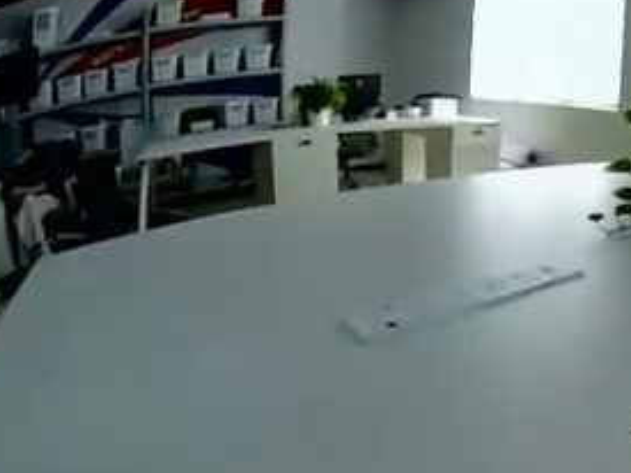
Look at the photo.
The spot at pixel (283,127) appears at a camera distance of 364 cm.
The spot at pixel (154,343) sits 48 cm from the camera.
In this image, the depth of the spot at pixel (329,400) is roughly 35 cm.
